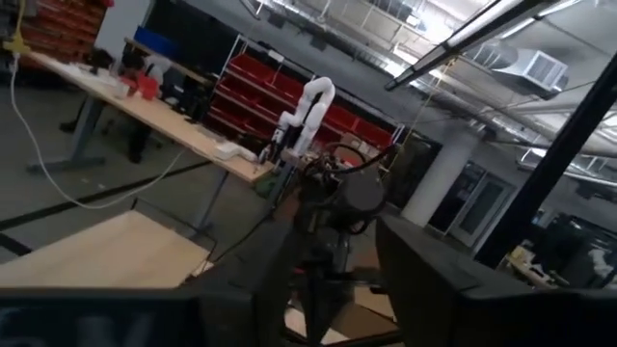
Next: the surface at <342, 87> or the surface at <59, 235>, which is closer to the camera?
The surface at <59, 235>

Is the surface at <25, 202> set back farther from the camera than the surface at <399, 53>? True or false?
False

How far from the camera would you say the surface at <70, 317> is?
Approx. 0.03 meters

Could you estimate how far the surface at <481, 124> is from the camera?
Approx. 5.17 meters

